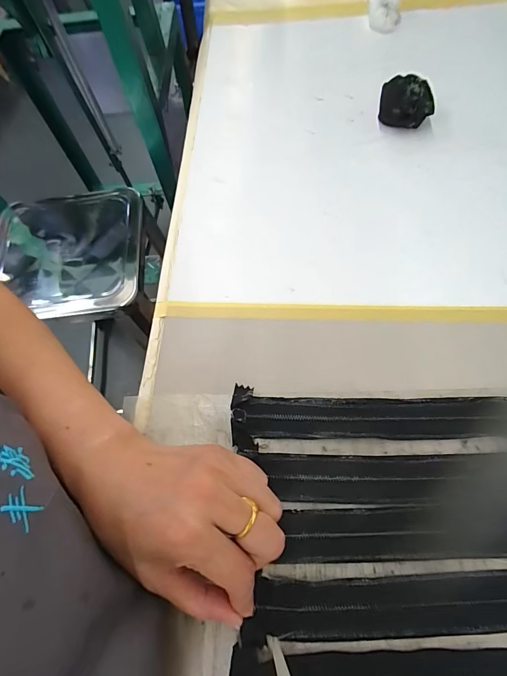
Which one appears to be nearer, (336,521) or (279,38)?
(336,521)

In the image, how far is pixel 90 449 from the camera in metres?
0.224

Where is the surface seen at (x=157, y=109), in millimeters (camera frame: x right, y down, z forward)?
(-168, -399, 635)

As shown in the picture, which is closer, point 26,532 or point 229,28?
point 26,532

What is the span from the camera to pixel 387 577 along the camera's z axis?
0.756ft

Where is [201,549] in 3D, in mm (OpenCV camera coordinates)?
(-26, 104, 177)

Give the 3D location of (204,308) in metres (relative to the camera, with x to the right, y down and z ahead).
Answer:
(-0.044, -0.026, 0.323)

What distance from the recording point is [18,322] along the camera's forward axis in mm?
285

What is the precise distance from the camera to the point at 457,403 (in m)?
0.274

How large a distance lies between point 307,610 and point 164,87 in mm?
857

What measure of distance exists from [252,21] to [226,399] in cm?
56.7

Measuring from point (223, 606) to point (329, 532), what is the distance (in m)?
0.080

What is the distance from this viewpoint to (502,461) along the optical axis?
0.843ft

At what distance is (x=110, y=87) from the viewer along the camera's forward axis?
104.1 centimetres

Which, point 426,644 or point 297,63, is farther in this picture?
point 297,63

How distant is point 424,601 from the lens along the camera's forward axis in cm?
22.4

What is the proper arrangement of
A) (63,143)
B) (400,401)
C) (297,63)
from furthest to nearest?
(63,143) > (297,63) > (400,401)

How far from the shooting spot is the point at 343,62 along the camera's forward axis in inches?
18.48

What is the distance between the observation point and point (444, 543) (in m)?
0.237

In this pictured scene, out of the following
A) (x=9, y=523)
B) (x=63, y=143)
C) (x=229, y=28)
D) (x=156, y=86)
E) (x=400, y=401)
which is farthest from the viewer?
(x=63, y=143)

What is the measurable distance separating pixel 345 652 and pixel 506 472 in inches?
6.21

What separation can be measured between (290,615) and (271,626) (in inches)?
0.51

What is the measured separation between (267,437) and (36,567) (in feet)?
0.522
